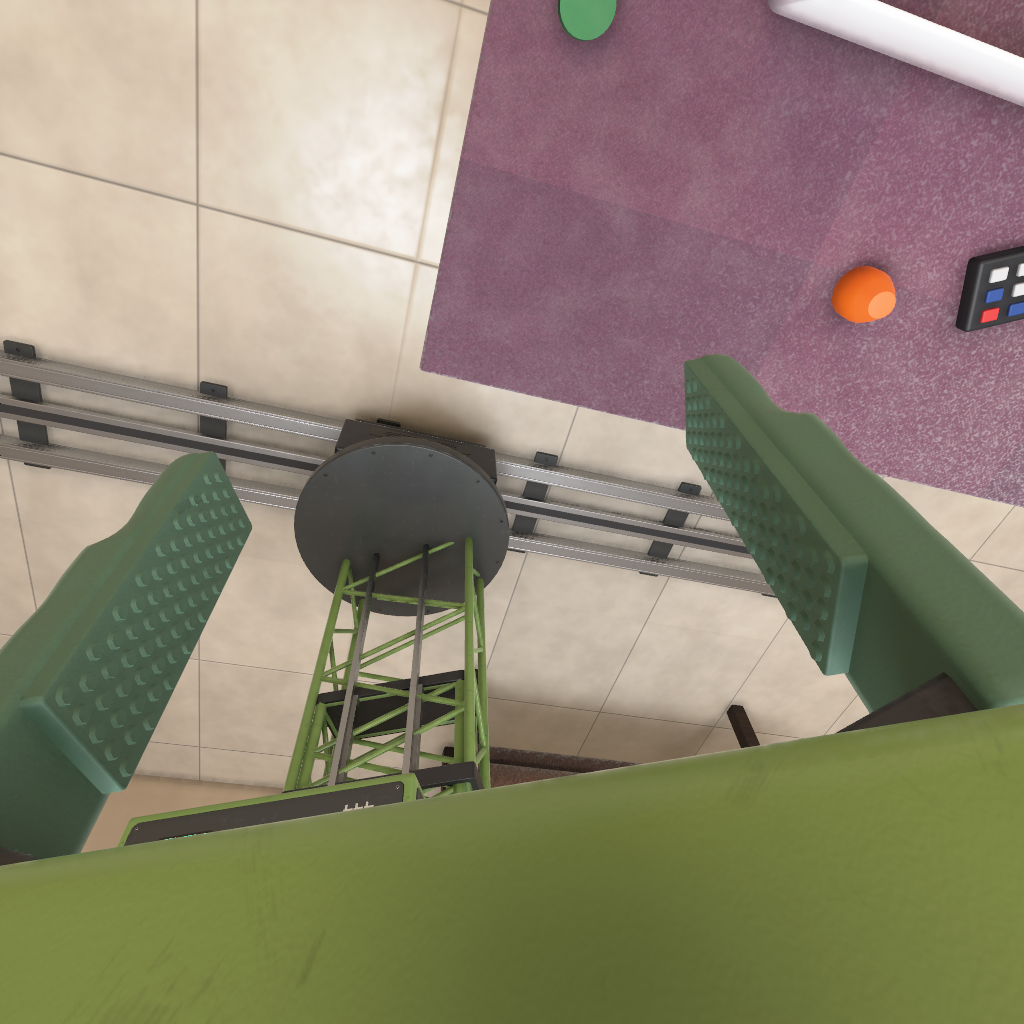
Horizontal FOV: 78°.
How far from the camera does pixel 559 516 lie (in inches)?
68.49

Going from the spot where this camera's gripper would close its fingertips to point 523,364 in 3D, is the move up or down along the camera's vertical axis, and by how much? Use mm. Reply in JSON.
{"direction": "up", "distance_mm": 154}

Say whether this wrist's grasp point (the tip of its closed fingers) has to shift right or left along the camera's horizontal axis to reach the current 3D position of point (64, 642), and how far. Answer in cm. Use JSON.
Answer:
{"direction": "left", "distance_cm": 5.3}

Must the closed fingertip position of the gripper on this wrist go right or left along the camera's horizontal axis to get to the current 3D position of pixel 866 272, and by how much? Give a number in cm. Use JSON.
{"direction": "right", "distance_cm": 38.7}

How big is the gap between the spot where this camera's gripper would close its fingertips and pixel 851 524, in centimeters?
8.6

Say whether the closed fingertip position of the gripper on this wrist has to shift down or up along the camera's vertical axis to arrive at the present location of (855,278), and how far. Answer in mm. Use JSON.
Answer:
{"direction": "up", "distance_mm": 233}

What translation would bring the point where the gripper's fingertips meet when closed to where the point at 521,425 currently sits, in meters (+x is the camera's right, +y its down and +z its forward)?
(0.037, -0.205, 1.465)

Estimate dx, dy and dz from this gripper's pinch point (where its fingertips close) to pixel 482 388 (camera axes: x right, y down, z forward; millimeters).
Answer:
(-59, -287, 1402)

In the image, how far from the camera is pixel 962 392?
77.8cm

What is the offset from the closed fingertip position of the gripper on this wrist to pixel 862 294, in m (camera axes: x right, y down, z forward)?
(0.380, -0.213, 0.518)

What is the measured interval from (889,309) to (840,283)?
5.9 centimetres

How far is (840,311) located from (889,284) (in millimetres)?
51

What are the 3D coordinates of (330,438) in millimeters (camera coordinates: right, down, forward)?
(-446, -180, 1555)

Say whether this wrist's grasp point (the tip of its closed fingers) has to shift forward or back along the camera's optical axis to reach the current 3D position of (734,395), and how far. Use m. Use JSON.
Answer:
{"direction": "back", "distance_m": 0.027}

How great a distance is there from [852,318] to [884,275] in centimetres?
4.9

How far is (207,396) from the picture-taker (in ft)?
4.907

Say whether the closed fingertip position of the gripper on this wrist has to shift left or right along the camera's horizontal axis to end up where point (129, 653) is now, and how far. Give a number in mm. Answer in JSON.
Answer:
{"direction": "left", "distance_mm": 48}

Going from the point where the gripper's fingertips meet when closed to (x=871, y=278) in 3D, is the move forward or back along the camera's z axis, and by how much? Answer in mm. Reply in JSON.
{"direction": "forward", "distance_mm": 518}

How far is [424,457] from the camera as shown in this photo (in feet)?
4.430

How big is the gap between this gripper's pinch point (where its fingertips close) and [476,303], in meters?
0.578
